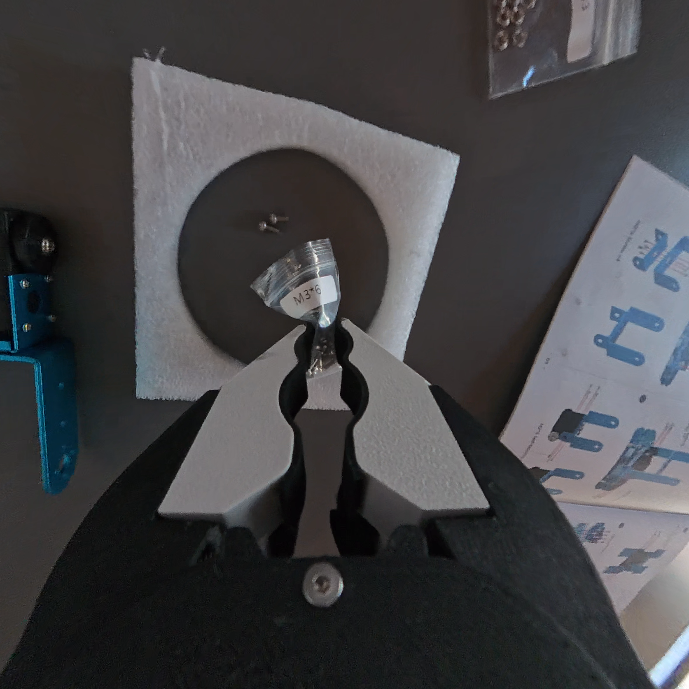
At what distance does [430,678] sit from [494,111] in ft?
0.595

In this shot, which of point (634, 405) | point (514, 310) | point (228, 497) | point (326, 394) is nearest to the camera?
point (228, 497)

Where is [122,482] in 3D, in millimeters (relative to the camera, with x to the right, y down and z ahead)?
(-47, 29, 66)

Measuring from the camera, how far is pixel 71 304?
0.127 m

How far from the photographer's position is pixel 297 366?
4.08 inches

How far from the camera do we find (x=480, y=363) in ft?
0.631

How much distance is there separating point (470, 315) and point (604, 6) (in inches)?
5.14

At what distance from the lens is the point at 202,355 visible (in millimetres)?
139

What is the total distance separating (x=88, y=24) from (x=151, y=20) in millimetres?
19

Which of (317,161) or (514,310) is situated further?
(514,310)

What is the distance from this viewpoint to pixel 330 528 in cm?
20.8

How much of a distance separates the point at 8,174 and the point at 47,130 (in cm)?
2.0

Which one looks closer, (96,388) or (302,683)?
(302,683)

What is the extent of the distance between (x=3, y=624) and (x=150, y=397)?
0.551 feet

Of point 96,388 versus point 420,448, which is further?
point 96,388

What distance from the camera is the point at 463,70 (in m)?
0.137

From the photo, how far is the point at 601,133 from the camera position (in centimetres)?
16.2

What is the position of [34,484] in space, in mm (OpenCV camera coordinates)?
(-146, 66, 147)

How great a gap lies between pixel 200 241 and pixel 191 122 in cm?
4.0

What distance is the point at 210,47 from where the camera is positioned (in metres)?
0.113

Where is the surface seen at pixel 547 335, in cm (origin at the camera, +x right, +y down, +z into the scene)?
(11.2, -0.4, 19.0)

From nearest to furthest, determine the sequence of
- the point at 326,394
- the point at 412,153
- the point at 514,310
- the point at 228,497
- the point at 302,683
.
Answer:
the point at 302,683
the point at 228,497
the point at 412,153
the point at 326,394
the point at 514,310

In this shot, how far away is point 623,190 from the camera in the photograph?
0.574 ft
